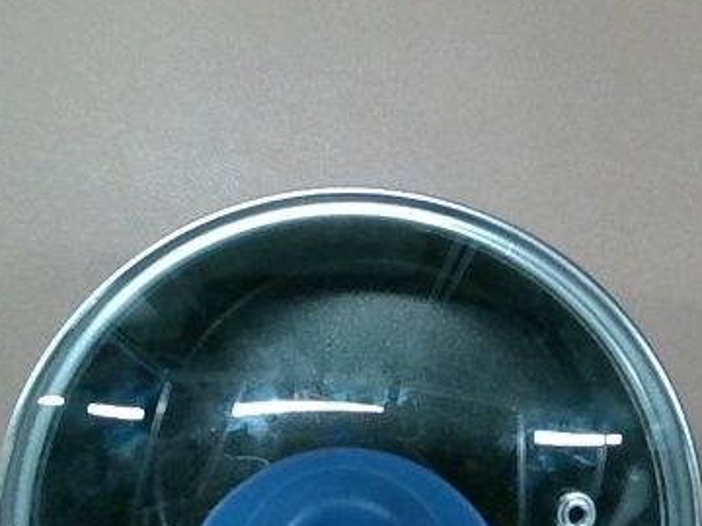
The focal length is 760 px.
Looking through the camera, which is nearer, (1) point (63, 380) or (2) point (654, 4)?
(1) point (63, 380)

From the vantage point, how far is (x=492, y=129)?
271mm

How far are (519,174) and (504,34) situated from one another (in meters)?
0.051

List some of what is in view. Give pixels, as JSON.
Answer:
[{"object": "glass lid", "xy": [359, 339]}]

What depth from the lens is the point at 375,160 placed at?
0.893ft

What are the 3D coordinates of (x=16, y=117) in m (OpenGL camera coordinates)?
(-0.117, 0.051, -0.279)

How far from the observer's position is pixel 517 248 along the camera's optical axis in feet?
0.608

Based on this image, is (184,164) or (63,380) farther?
(184,164)

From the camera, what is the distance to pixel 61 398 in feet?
0.612

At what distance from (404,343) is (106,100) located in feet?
0.506

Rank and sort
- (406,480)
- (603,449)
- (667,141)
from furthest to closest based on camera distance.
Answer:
1. (667,141)
2. (603,449)
3. (406,480)

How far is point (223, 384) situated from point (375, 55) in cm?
14.2

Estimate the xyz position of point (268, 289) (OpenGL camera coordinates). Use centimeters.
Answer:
(-2.0, -0.7, -18.8)

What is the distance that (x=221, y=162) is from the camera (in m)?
0.274

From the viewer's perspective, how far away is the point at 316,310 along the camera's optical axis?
0.187 m

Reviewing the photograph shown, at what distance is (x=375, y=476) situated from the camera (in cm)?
14.1

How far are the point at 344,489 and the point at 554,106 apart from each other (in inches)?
7.08

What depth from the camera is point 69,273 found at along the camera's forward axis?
0.273m
